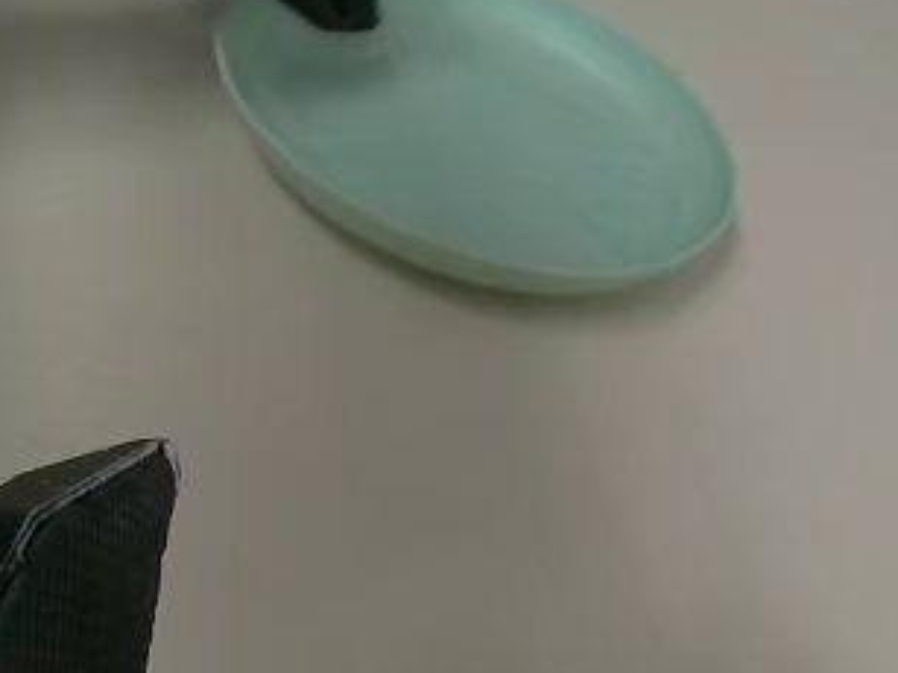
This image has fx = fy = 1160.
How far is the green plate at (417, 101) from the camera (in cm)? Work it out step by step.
Actual size ≈ 19.4 cm
Opposite edges: (223, 18), (723, 232)
Size in the image = √((723 - 223)² + (232 - 18)²) = 544 px
Depth = focal length · actual size / size in the image = 1160 · 19.4 / 544 = 41.4 cm
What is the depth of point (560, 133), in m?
0.459
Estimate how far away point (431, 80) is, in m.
0.454
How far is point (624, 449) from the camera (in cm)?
34.9
